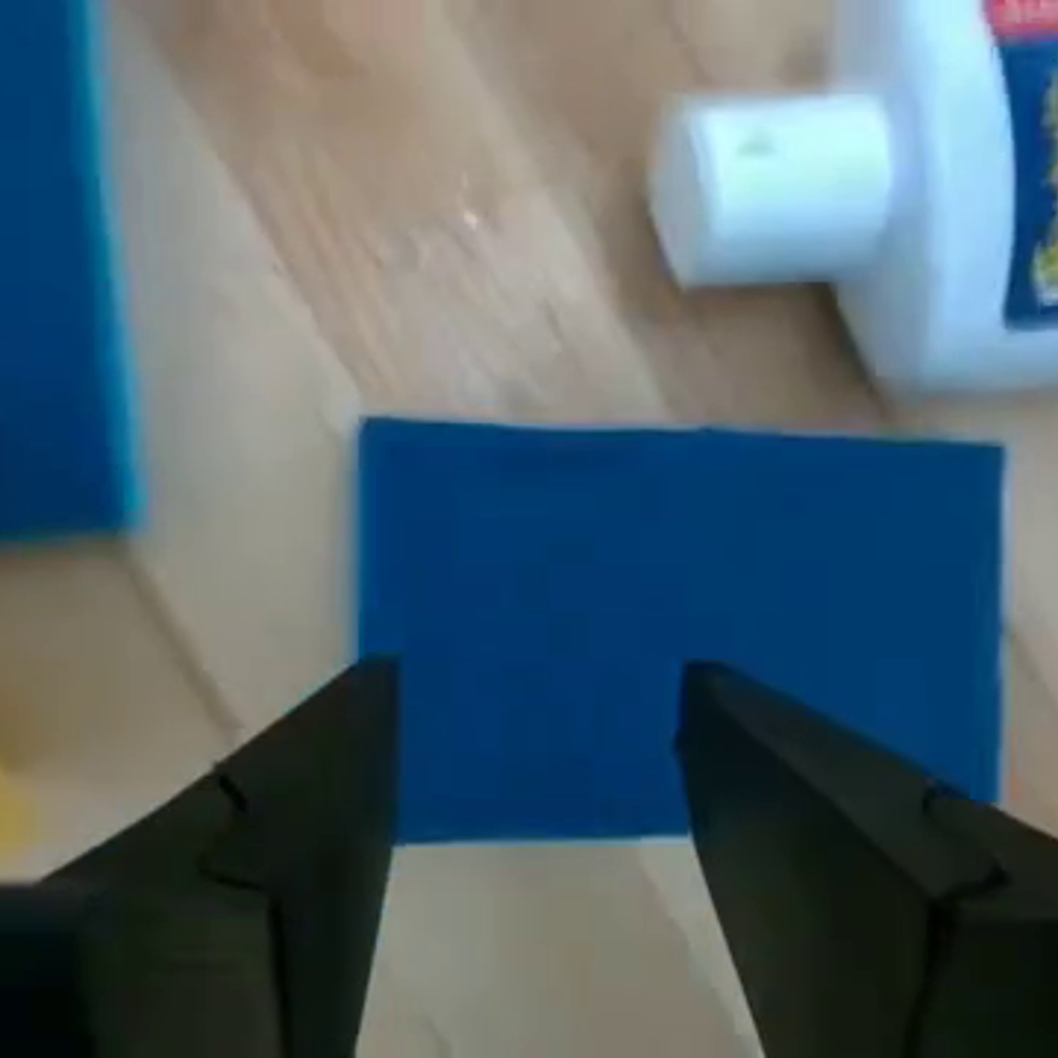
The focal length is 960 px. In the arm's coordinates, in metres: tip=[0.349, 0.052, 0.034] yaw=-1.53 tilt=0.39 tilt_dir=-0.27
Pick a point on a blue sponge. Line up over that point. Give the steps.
Blue sponge: pixel (592, 556)
Where the gripper would land: (488, 657)
Error right in the image: about 0.016 m
Error up in the image: about 0.015 m
Image right, in the arm's axes = (cos(yaw), sin(yaw)) = (cos(-1.53), sin(-1.53)) = (0.041, -0.999)
Image up, in the arm's axes = (-sin(yaw), cos(yaw)) = (0.999, 0.041)
Move = error right * image right + error up * image up = 0.016 * (0.041, -0.999) + 0.015 * (0.999, 0.041) = (0.016, -0.015) m
Target = tip + move = (0.349, 0.052) + (0.016, -0.015) = (0.365, 0.037) m
Distance to move = sqrt(0.016^2 + (-0.015)^2) = 0.022 m
Lined up before moving (within 0.02 m)? 0.022 >= 0.02, so no
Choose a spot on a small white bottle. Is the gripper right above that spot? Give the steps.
Small white bottle: pixel (1035, 186)
Where the gripper would land: (488, 657)
Error right in the image: about 0.074 m
Error up in the image: about 0.068 m
Image right, in the arm's axes = (cos(yaw), sin(yaw)) = (cos(-1.53), sin(-1.53)) = (0.041, -0.999)
Image up, in the arm's axes = (-sin(yaw), cos(yaw)) = (0.999, 0.041)
Move = error right * image right + error up * image up = 0.074 * (0.041, -0.999) + 0.068 * (0.999, 0.041) = (0.071, -0.071) m
Target = tip + move = (0.349, 0.052) + (0.071, -0.071) = (0.420, -0.019) m
Distance to move = sqrt(0.071^2 + (-0.071)^2) = 0.100 m
Lined up (within 0.02 m)? 0.100 >= 0.02, so no
